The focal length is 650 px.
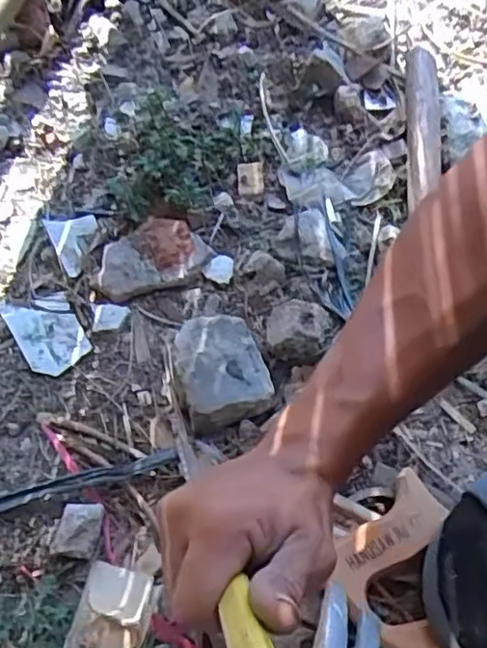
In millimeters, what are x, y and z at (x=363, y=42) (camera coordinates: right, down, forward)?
(132, -312, 752)

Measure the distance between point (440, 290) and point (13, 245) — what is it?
428 millimetres

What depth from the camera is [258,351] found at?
1.828 feet

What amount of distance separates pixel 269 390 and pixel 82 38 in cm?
48.8

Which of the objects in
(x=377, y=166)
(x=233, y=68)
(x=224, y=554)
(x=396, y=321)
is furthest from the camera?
(x=233, y=68)

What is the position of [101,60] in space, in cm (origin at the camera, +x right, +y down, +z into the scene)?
(-16.3, -30.1, 76.0)

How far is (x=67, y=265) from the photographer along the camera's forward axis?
60.4 cm

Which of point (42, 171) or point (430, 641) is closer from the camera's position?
point (430, 641)

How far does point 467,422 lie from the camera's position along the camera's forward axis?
0.567 m

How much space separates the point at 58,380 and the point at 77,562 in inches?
6.35

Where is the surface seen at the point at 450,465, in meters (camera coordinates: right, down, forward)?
(0.175, 0.120, 0.544)

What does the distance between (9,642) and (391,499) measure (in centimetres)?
30.6

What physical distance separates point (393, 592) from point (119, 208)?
0.428 m

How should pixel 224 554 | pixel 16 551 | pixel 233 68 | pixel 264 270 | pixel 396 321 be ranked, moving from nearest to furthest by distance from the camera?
pixel 224 554 → pixel 396 321 → pixel 16 551 → pixel 264 270 → pixel 233 68

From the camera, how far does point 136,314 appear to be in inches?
23.47

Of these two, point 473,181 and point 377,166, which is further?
point 377,166

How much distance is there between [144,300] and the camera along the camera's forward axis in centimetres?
60.4

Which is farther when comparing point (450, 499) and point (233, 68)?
point (233, 68)

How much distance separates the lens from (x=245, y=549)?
0.296 m

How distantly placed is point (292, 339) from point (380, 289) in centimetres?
17.9

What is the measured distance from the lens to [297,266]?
0.614 meters

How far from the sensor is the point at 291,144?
70.4 cm

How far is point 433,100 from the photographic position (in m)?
0.689
